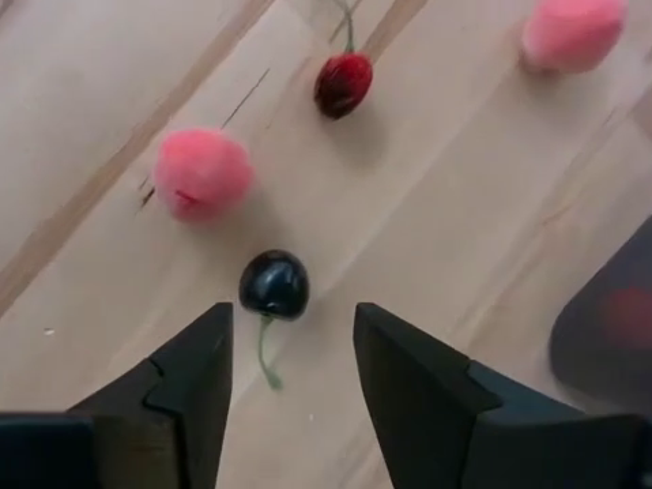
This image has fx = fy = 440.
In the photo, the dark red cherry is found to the right of the gripper.
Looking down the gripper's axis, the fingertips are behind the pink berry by 39 millimeters.
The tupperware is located 154 millimeters from the end effector's fingertips.
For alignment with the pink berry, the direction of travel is left.
